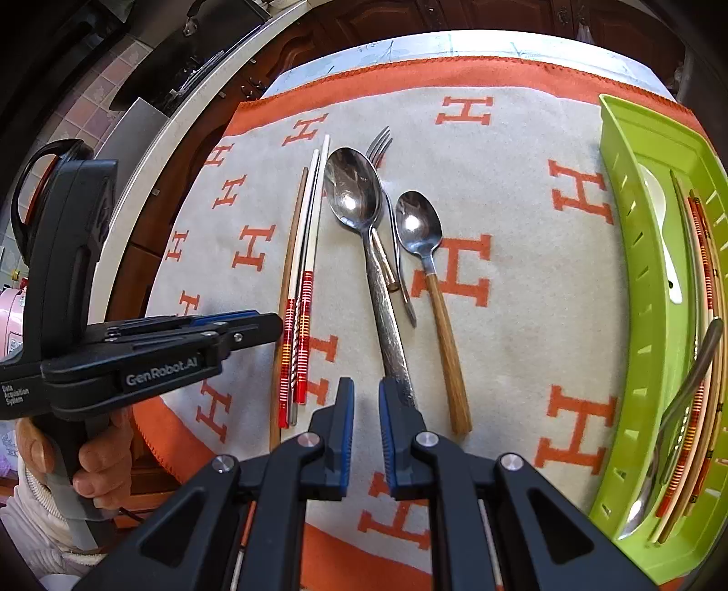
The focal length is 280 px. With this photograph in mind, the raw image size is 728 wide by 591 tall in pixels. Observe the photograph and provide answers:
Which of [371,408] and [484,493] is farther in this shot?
[371,408]

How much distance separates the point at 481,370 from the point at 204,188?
1.247 feet

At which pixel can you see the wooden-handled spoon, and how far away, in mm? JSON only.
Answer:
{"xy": [432, 272], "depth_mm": 151}

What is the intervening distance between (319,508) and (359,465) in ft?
0.147

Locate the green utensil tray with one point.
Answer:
(645, 363)

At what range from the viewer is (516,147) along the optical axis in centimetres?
14.8

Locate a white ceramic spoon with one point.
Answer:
(662, 227)

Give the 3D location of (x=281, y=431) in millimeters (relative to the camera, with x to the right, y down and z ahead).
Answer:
(-55, 78, 166)

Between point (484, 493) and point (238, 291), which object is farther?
point (238, 291)

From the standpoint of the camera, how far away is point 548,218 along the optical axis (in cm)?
13.1

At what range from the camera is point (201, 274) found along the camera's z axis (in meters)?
0.249

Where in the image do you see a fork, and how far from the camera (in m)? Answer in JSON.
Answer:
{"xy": [377, 150], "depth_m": 0.191}

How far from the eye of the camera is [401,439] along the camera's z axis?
77 mm

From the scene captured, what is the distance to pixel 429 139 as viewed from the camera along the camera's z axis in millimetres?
177

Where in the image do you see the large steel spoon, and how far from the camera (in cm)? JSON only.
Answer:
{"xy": [364, 218], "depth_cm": 16.8}

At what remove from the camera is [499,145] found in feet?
0.502

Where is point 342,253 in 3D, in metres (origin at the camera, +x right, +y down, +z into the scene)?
(-0.014, -0.039, 0.181)

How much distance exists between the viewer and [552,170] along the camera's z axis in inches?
5.27

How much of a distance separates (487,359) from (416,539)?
110mm

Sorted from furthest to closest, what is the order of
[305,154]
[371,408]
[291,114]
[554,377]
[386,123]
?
[291,114] > [305,154] > [386,123] > [371,408] > [554,377]

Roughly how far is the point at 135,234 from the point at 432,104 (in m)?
0.430

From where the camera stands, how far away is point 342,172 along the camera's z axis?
0.167 metres
